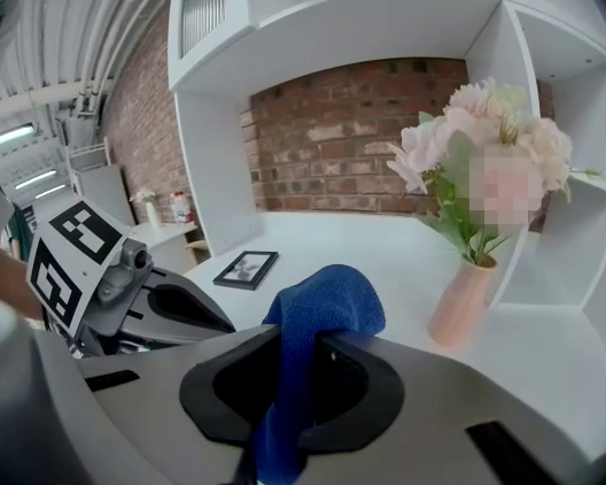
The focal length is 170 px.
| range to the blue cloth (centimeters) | 9 |
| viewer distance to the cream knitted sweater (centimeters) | not visible |
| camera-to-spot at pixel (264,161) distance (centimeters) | 63 |
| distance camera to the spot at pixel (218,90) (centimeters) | 38 |
